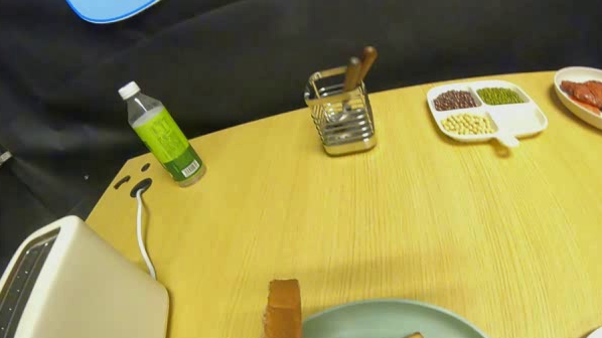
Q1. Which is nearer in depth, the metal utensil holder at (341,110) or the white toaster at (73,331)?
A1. the white toaster

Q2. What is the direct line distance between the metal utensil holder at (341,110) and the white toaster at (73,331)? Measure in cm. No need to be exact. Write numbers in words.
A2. forty centimetres

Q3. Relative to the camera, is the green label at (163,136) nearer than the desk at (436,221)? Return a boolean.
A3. false

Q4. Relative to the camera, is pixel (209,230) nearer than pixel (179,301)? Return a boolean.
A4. false

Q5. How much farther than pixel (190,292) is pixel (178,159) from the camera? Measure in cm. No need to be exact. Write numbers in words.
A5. eighteen centimetres

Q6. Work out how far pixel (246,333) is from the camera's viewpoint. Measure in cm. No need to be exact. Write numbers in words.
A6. twenty-seven centimetres

